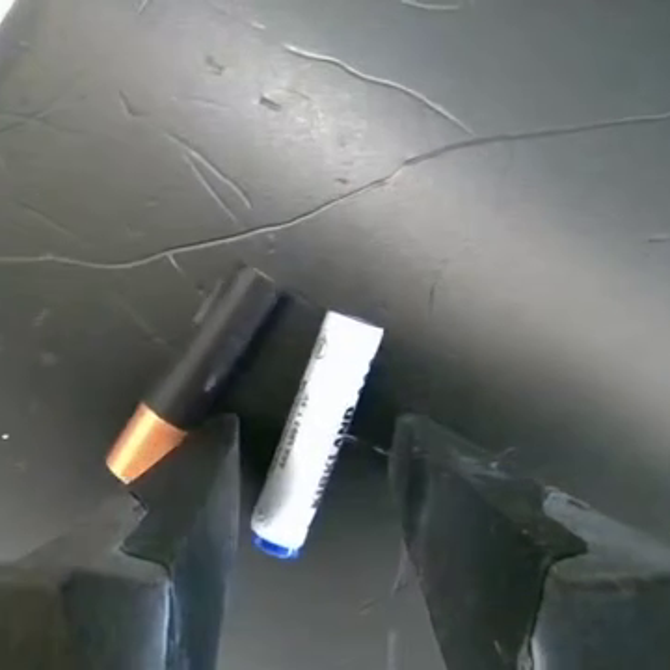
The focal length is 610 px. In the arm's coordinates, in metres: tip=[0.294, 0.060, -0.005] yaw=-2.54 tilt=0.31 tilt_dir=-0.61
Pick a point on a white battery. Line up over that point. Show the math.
White battery: pixel (348, 337)
Spot straight below the gripper: (316, 444)
Offset right in the picture ≈ 0.005 m
Offset up in the picture ≈ 0.020 m
Picture right, in the arm's axes = (cos(yaw), sin(yaw)) = (cos(-2.54), sin(-2.54)) = (-0.824, -0.566)
Picture up, in the arm's axes = (-sin(yaw), cos(yaw)) = (0.566, -0.824)
Move = offset right × picture right + offset up × picture up = 0.005 × (-0.824, -0.566) + 0.020 × (0.566, -0.824) = (0.007, -0.019) m
Goal = tip + move = (0.294, 0.060) + (0.007, -0.019) = (0.301, 0.041) m
Length of the move = √(0.007² + (-0.019)²) = 0.02025 m
Lined up to begin with (within 0.02 m)? 0.02025 ≥ 0.02, so no
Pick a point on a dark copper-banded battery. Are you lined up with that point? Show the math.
Dark copper-banded battery: pixel (179, 401)
Spot straight below the gripper: (316, 444)
Offset right in the picture ≈ -0.025 m
Offset up in the picture ≈ 0.008 m
Picture right, in the arm's axes = (cos(yaw), sin(yaw)) = (cos(-2.54), sin(-2.54)) = (-0.824, -0.566)
Picture up, in the arm's axes = (-sin(yaw), cos(yaw)) = (0.566, -0.824)
Move = offset right × picture right + offset up × picture up = -0.025 × (-0.824, -0.566) + 0.008 × (0.566, -0.824) = (0.025, 0.008) m
Goal = tip + move = (0.294, 0.060) + (0.025, 0.008) = (0.319, 0.068) m
Length of the move = √(0.025² + 0.008²) = 0.026 m
Lined up (within 0.02 m)? 0.026 ≥ 0.02, so no
